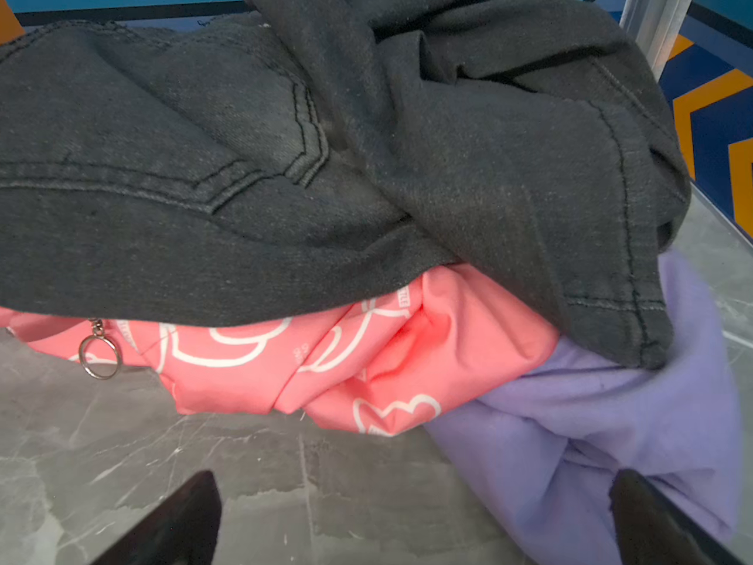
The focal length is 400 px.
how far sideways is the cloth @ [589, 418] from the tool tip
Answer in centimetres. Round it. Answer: right 6 centimeters
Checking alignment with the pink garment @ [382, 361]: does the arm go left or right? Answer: left
